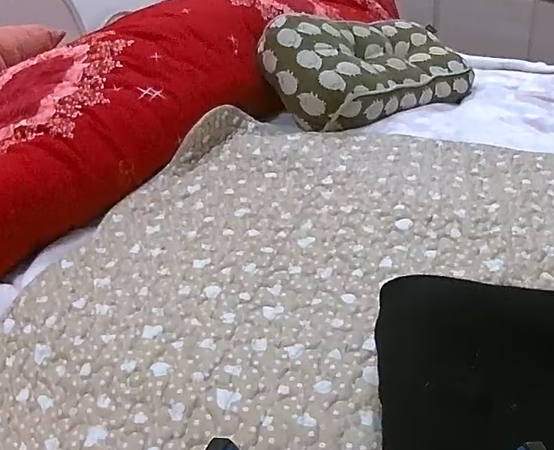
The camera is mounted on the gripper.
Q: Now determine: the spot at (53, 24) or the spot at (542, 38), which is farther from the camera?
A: the spot at (542, 38)
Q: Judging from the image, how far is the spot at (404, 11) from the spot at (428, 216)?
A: 1.80 m
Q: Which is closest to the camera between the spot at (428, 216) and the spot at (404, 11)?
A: the spot at (428, 216)
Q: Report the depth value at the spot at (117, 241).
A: 0.46 m
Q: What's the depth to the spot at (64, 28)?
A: 1.54 m
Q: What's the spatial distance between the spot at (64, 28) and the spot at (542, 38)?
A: 1.89 m
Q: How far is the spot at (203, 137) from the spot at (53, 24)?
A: 1.30 m
